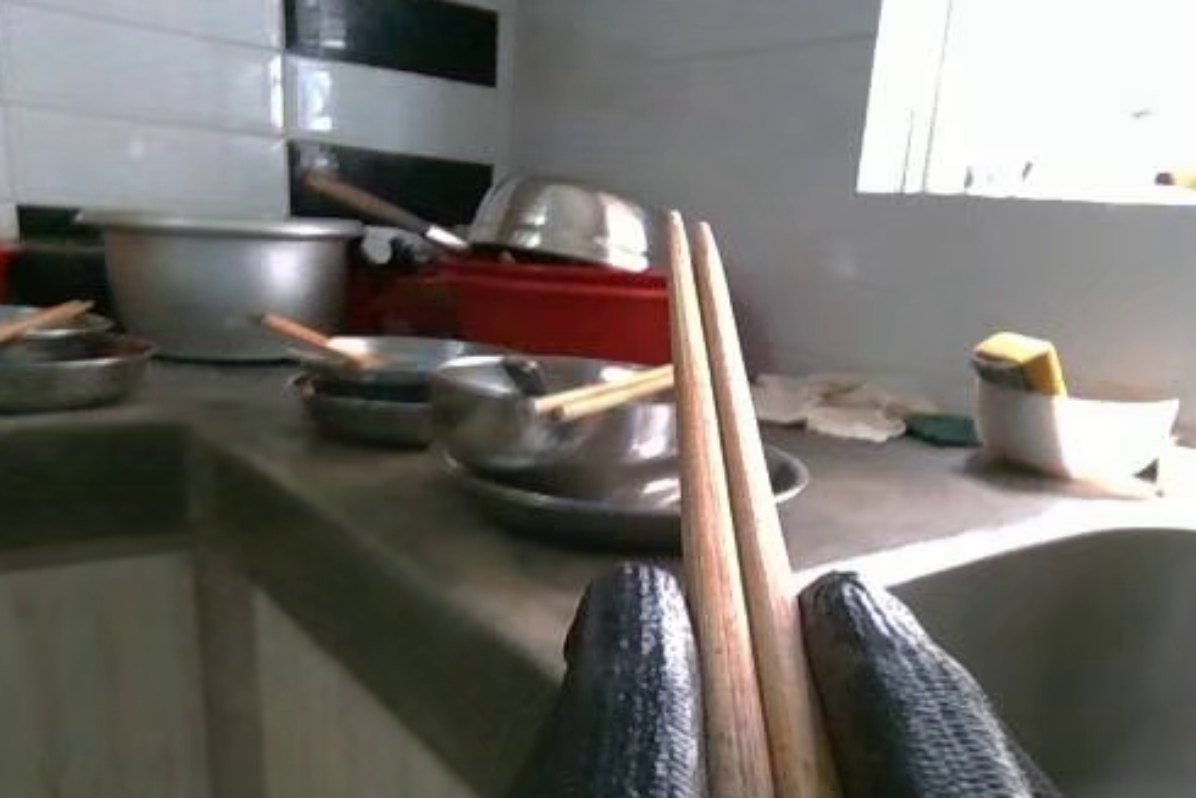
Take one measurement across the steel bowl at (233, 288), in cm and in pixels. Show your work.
Actual size ≈ 19.2 cm
Opposite edges: (110, 283), (342, 293)
Size in the image = √((342 - 110)² + (293 - 283)²) = 232 px
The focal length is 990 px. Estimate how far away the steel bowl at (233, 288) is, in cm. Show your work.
Distance from the camera = focal length × actual size / size in the image = 990 × 19.2 / 232 = 81.9 cm
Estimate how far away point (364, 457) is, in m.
0.56
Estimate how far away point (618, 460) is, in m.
0.42
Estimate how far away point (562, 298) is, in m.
0.83
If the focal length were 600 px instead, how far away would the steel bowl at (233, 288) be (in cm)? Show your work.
Distance from the camera = focal length × actual size / size in the image = 600 × 19.2 / 232 = 49.7 cm
